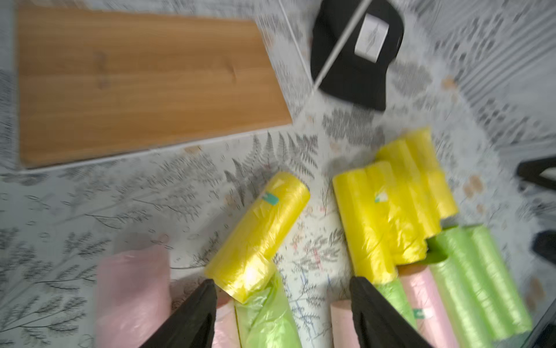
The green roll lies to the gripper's left.
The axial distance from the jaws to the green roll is 40 millimeters.
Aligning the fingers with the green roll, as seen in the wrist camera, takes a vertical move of 95 millimeters down.
